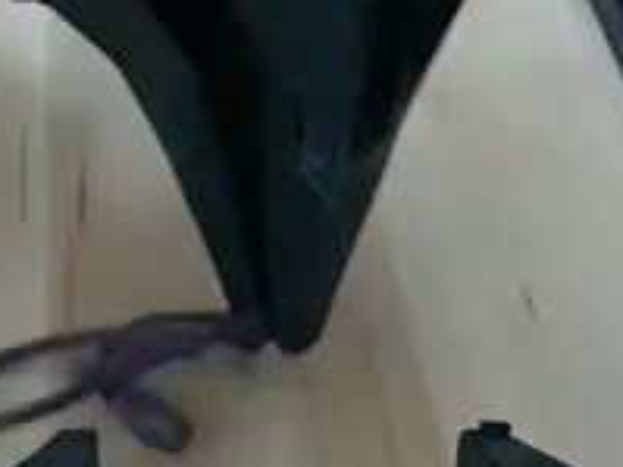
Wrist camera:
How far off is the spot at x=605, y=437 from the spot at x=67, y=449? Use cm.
That's roughly 13.2 centimetres.
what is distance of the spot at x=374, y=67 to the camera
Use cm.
That's 16.2 centimetres.
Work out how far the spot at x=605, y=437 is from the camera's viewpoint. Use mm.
201 millimetres or so.
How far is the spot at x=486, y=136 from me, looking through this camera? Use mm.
The depth is 246 millimetres.
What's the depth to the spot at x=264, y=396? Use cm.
About 19.3 centimetres from the camera.
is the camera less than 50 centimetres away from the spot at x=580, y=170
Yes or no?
Yes
